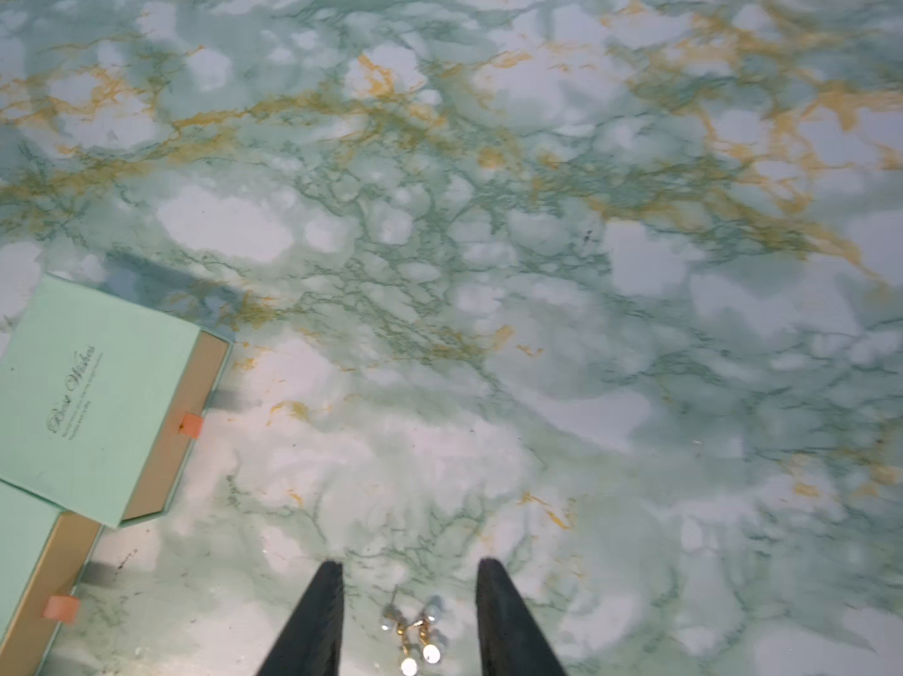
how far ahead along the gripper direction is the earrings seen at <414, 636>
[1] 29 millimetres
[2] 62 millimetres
[2] 62 millimetres
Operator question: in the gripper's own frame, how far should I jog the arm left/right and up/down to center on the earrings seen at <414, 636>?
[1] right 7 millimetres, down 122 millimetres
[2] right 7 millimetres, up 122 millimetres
[1] right 7 millimetres, down 122 millimetres
